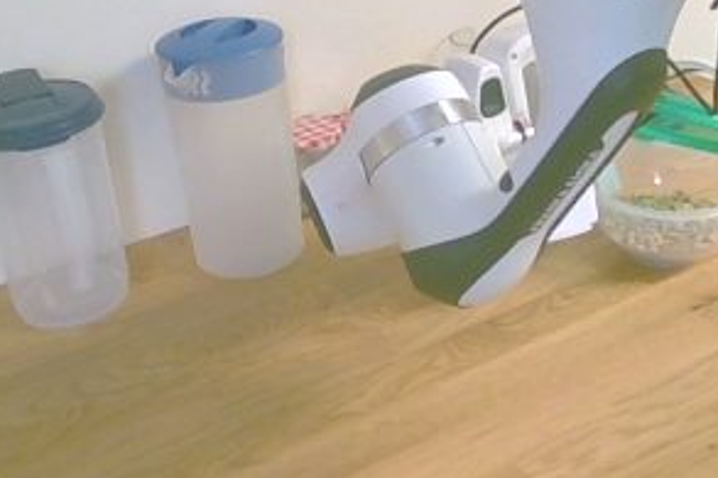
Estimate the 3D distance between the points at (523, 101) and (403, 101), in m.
0.16
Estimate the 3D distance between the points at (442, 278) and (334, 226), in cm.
12.0
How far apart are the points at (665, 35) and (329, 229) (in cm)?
31.1
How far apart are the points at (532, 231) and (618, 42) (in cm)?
15.3
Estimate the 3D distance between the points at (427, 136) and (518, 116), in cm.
14.9
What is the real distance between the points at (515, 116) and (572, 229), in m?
0.13
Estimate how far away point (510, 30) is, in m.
0.82
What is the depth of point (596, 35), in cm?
53.0
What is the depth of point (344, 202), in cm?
73.7
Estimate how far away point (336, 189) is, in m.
0.74
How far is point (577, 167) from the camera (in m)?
0.58
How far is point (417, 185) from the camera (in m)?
0.67
